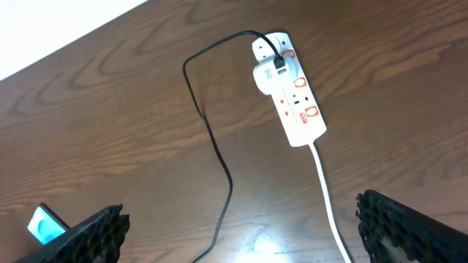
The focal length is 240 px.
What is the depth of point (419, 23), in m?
0.39
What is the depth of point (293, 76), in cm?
38.3
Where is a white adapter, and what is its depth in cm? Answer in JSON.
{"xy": [281, 82], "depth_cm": 38.0}
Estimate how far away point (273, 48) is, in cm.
41.0
